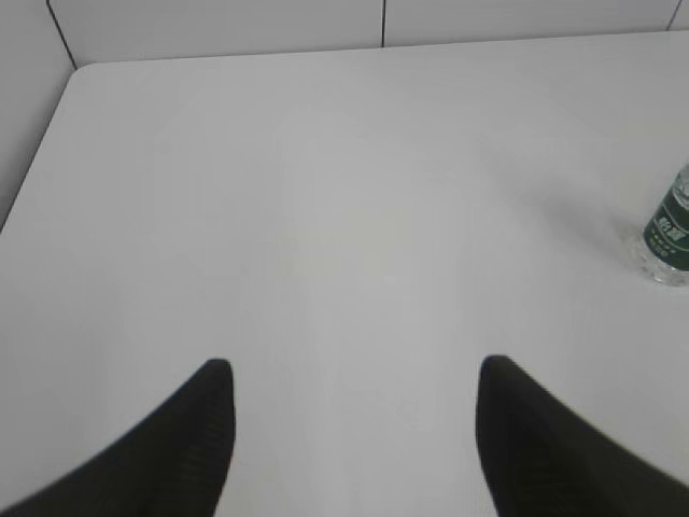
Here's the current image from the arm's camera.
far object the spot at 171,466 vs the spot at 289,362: spot at 289,362
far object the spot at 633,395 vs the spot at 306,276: spot at 306,276
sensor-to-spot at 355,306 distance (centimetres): 44.0
